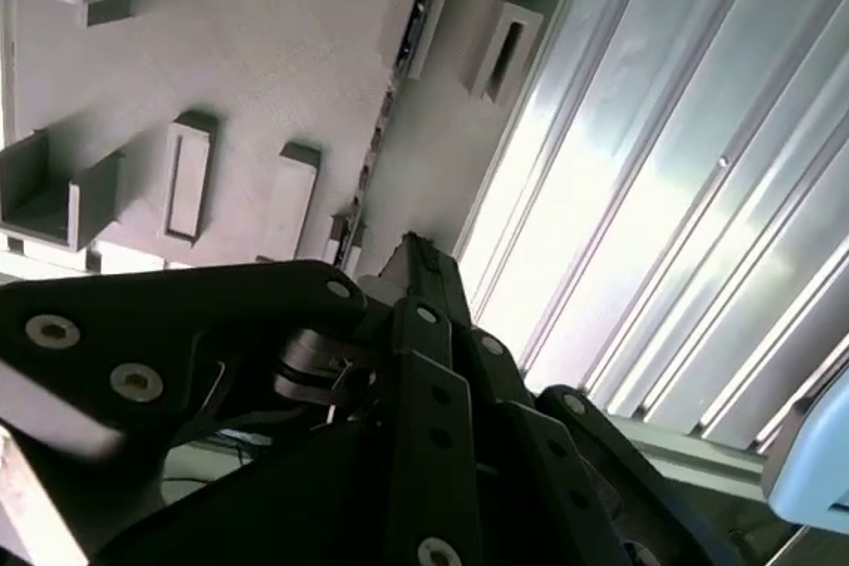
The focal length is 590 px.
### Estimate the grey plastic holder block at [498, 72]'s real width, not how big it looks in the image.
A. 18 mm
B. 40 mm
A

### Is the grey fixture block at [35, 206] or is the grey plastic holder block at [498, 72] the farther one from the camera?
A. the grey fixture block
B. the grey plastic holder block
A

